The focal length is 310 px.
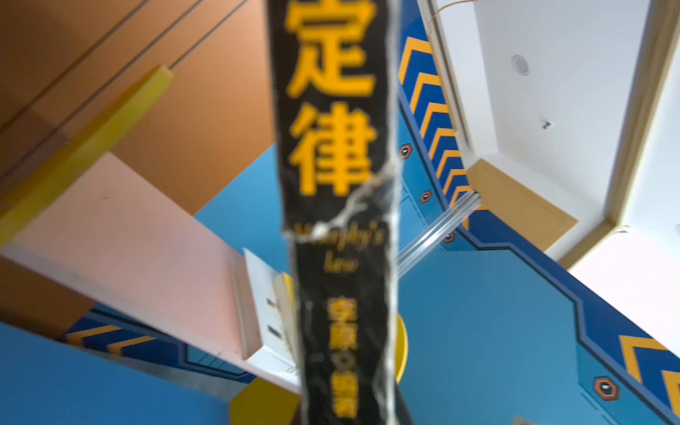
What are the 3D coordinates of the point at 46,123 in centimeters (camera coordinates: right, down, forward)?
(-41.2, -11.8, 45.1)

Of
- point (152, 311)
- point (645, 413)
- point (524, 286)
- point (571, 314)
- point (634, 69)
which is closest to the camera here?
point (152, 311)

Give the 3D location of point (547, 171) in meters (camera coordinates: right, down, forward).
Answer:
(1.697, -0.319, 2.466)

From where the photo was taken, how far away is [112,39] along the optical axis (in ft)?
1.41

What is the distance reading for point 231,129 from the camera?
566 millimetres

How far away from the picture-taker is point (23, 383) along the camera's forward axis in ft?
1.36

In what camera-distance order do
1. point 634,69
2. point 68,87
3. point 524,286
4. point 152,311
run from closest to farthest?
point 152,311, point 68,87, point 524,286, point 634,69

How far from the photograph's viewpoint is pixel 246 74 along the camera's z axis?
52.6 centimetres

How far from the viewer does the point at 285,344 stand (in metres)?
0.38

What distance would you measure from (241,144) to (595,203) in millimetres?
2665

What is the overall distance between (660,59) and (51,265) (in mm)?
1967

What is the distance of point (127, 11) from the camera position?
420 mm

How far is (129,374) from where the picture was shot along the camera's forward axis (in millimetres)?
538

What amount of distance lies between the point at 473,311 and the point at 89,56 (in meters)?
0.95

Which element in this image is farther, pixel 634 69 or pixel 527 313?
pixel 634 69

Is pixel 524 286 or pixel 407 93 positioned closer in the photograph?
pixel 407 93

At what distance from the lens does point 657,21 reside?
1.18m

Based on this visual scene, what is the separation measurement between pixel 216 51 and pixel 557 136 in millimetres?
2385

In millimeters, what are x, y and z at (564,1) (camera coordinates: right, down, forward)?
(1094, -960, 1443)

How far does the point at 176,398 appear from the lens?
22.91 inches

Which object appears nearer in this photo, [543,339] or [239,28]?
[239,28]

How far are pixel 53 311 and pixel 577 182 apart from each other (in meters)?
2.88

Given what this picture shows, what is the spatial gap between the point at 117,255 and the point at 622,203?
2.70 meters
